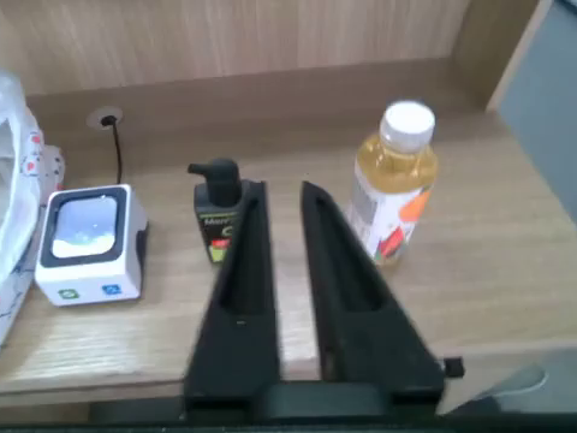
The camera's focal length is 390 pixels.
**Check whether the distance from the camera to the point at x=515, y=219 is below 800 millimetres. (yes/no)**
yes

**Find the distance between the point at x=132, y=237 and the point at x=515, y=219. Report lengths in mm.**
441 millimetres

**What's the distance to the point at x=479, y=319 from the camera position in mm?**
409 millimetres

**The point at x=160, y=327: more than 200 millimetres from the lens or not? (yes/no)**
yes

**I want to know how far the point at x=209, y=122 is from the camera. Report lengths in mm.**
603 millimetres

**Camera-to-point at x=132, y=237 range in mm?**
407 millimetres

